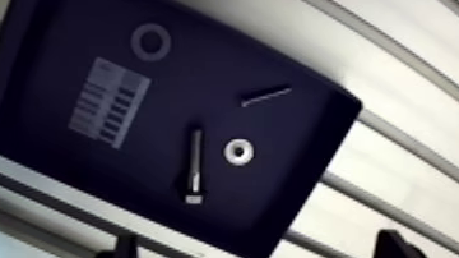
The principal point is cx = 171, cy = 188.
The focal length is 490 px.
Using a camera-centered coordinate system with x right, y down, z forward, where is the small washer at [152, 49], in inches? (-0.4, -3.3, 11.1)
